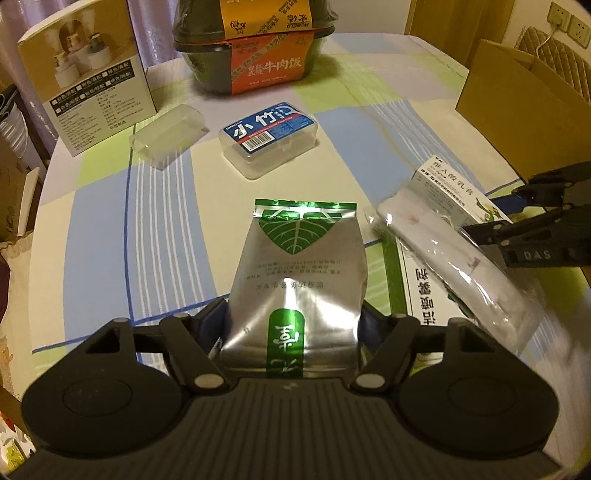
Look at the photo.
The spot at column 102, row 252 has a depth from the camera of 20.3 cm.
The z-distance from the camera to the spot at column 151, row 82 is 35.1 cm.
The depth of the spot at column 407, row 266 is 17.1 cm.
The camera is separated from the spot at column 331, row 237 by 15.6 cm.
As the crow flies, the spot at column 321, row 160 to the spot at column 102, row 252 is 22.3 cm.
